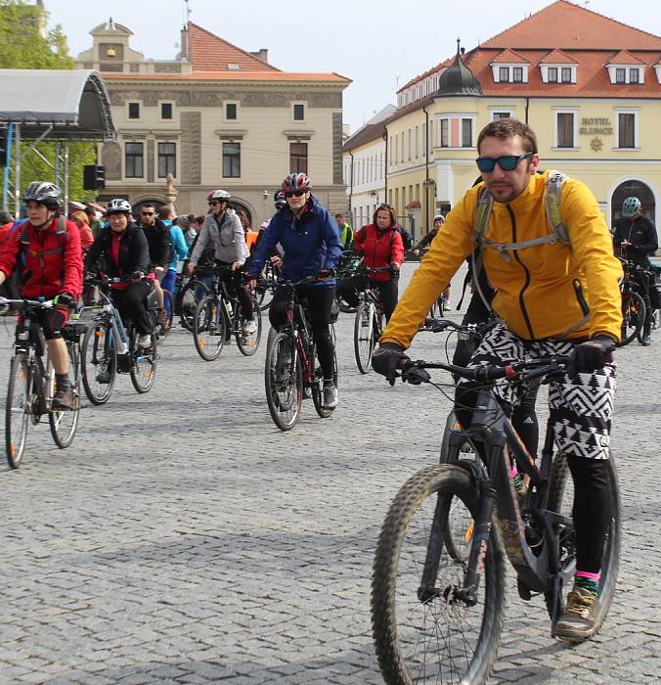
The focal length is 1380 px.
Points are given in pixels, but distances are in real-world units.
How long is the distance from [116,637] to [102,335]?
715 centimetres

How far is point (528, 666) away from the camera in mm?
4465

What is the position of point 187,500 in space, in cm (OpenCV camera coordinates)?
(-77, 85, 745)

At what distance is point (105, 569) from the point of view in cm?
588

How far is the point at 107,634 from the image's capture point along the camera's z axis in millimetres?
4872

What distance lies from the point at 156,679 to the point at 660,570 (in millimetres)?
2399

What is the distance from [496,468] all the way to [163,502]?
11.7ft

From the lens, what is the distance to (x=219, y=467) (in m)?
8.59

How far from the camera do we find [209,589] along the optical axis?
549cm

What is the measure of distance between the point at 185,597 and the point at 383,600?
5.97ft

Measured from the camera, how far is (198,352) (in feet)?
55.1

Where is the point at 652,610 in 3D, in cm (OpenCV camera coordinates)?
(120, 100, 515)

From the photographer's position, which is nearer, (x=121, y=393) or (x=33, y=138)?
(x=121, y=393)

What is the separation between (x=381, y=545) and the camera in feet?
12.4

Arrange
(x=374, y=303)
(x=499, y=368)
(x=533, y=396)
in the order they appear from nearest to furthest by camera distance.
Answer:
(x=499, y=368)
(x=533, y=396)
(x=374, y=303)

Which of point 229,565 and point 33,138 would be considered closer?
point 229,565

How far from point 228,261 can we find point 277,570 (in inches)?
450

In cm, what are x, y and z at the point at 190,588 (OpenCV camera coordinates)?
(-56, 98, 550)

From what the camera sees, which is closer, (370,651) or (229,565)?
(370,651)

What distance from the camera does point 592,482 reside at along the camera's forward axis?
4.67 m

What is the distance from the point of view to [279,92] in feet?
261

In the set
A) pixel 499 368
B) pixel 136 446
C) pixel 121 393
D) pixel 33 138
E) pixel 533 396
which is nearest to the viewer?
pixel 499 368

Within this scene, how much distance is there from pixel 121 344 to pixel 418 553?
27.5 feet
